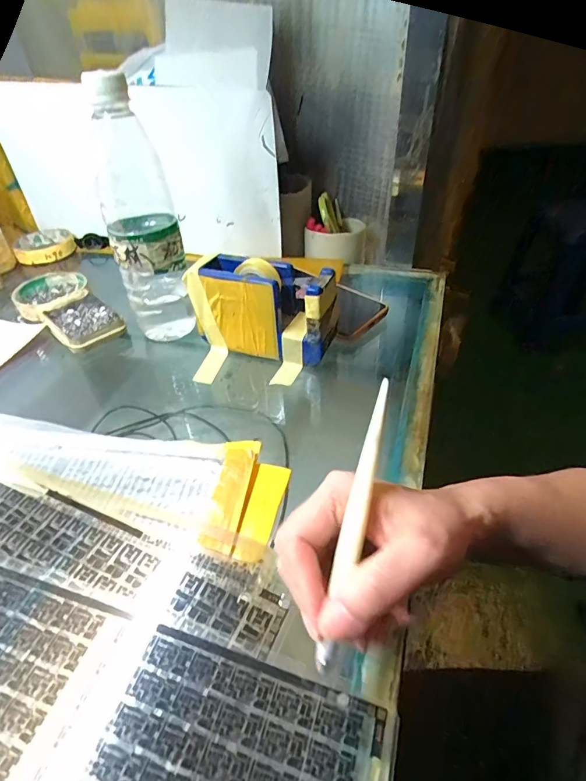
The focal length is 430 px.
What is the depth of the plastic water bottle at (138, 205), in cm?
40.0
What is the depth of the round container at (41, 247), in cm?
65.9
